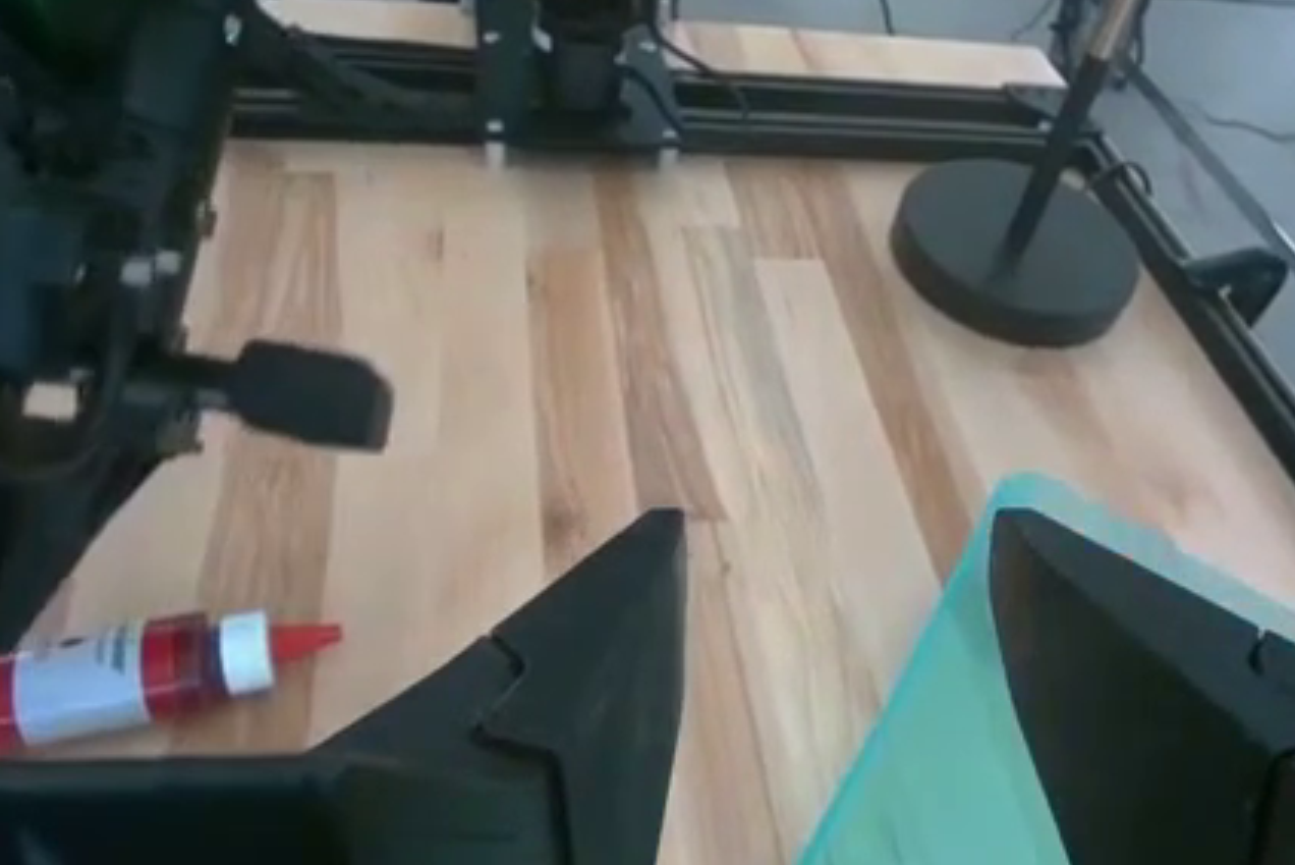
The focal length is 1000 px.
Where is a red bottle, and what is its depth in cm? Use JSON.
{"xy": [102, 683], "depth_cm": 32.5}
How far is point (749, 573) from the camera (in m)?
0.436
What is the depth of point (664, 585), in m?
0.088
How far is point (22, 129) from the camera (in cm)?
27.5
